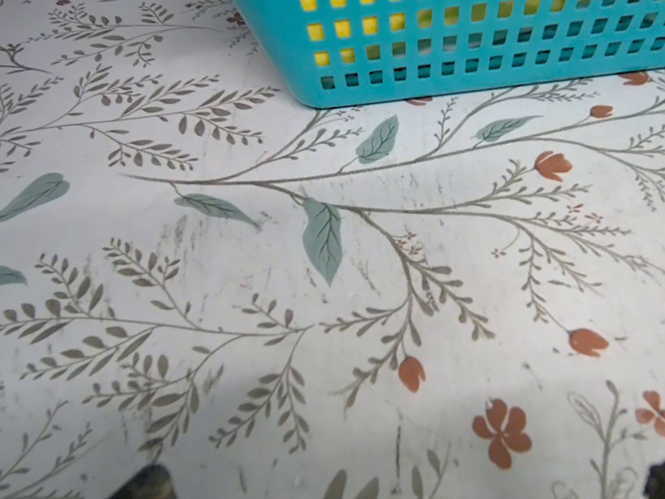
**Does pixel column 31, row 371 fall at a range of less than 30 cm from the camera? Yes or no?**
Yes.

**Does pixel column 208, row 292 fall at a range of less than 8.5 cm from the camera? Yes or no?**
No.

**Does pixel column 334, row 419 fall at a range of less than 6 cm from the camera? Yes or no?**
No.

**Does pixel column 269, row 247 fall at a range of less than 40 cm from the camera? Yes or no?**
Yes.

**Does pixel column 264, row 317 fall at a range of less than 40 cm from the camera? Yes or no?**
Yes.

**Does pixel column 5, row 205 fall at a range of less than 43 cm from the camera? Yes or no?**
Yes.

